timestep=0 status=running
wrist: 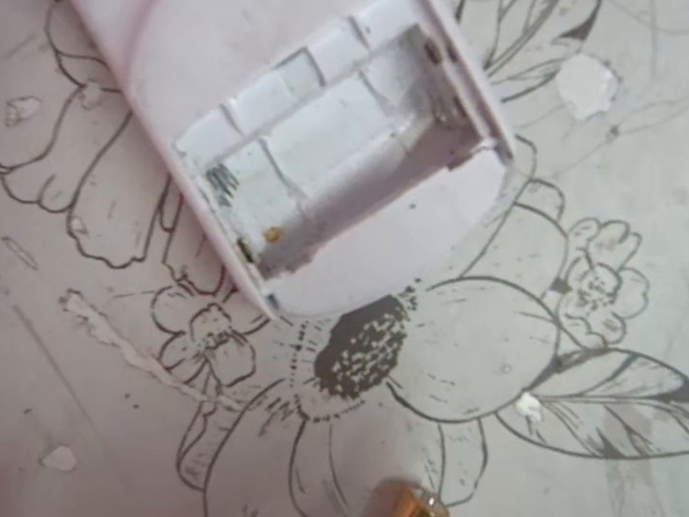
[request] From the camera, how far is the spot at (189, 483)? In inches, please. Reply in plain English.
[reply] It's 5.3 inches away.
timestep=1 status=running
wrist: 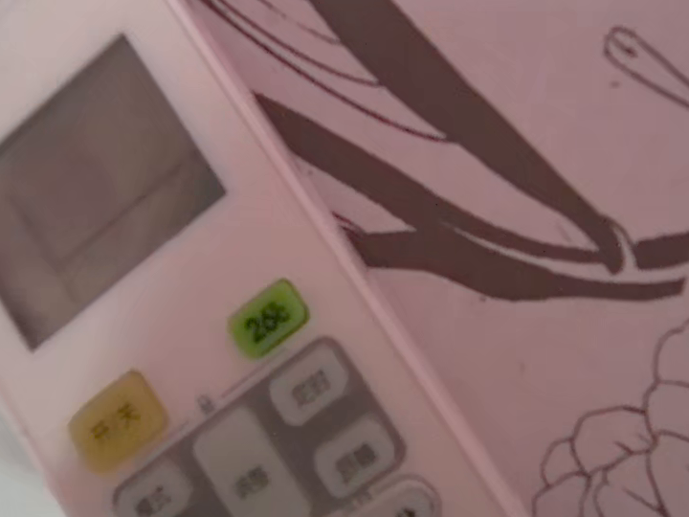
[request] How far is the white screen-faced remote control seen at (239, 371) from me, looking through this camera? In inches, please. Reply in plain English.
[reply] Somewhere near 3.5 inches.
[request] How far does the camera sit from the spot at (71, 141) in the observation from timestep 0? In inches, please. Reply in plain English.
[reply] Maybe 4.9 inches.
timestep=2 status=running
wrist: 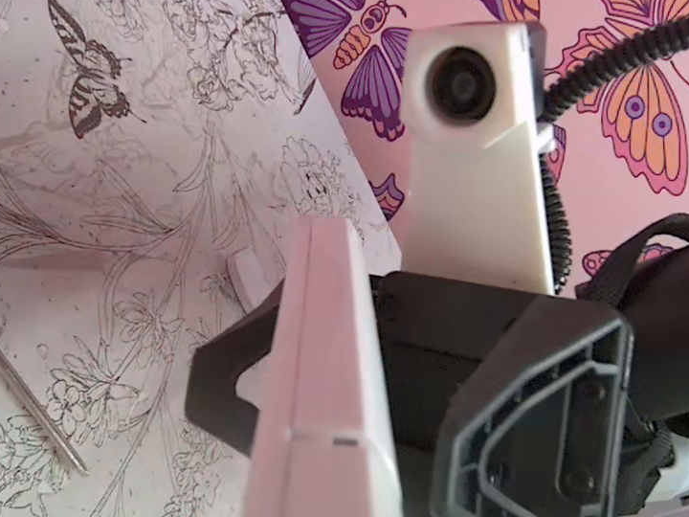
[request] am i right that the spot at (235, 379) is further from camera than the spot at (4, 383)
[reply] Nope.
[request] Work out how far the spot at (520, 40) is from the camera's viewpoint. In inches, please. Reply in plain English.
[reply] Roughly 7.1 inches.
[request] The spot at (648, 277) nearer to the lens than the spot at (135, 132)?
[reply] Yep.
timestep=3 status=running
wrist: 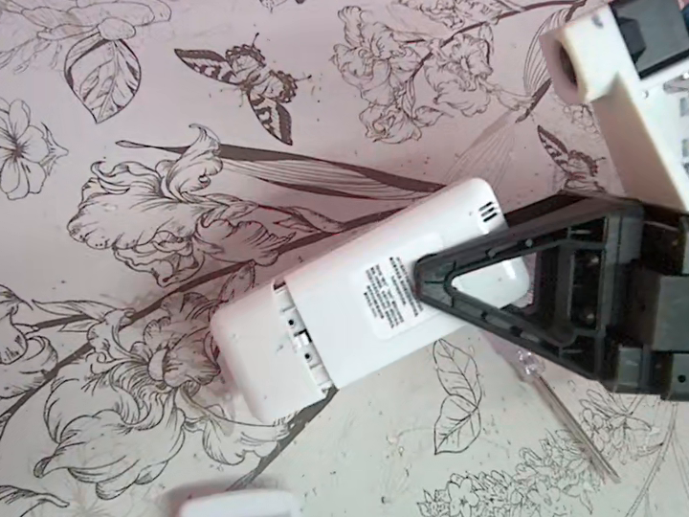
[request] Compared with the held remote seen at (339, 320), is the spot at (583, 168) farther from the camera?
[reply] Yep.
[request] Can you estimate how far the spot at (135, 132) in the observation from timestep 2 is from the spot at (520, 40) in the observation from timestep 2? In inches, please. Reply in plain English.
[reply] Close to 11.7 inches.
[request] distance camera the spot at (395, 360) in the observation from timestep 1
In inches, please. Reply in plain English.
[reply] About 3.4 inches from the camera.
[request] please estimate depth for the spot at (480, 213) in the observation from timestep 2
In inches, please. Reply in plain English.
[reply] It's about 8.0 inches away.
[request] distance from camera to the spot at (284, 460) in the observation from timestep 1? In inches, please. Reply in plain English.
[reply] The camera is 3.5 inches from the spot at (284, 460) in the observation from timestep 1.
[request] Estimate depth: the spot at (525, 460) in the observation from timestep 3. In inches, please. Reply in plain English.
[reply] The depth is 14.7 inches.
